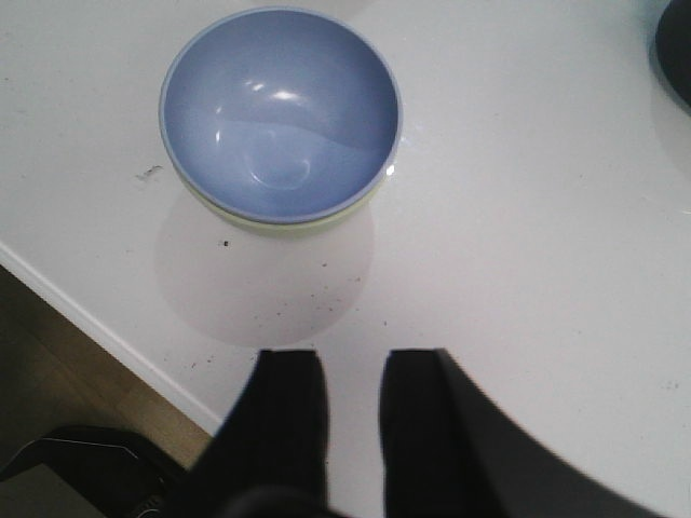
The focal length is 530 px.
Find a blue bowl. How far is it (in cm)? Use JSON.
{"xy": [279, 110], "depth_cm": 35.5}
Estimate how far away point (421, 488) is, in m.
0.085
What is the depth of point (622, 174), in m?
0.383
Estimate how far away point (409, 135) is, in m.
0.387
